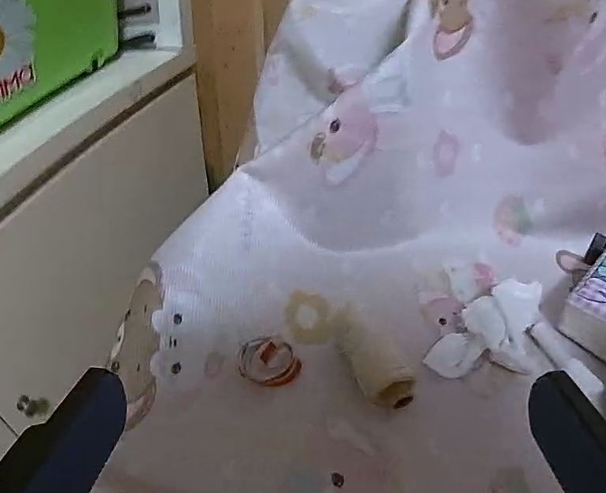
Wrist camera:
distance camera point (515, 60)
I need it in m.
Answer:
About 0.244 metres.
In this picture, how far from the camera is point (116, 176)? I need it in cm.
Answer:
About 47.6 centimetres.
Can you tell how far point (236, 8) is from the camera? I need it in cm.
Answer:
About 65.5 centimetres.
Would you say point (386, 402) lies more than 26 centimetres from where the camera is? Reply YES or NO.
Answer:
NO.
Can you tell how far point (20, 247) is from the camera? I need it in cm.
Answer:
About 36.5 centimetres.
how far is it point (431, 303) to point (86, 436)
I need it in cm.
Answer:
About 20.5 centimetres.
